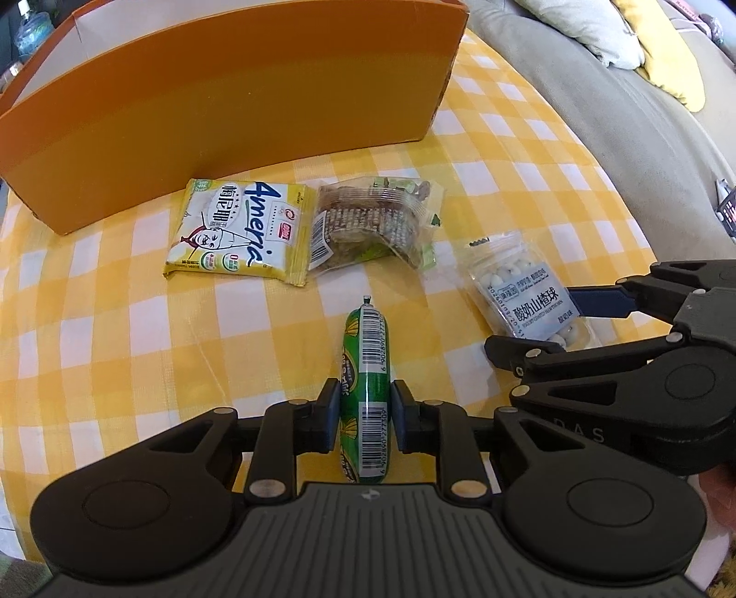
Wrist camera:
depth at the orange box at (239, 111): 154 millimetres
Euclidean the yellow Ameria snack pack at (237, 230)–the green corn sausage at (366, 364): 99 millimetres
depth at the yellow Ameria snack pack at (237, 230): 171 millimetres
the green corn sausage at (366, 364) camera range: 140 millimetres
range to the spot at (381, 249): 177 millimetres
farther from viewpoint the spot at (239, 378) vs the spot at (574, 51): The spot at (574, 51)
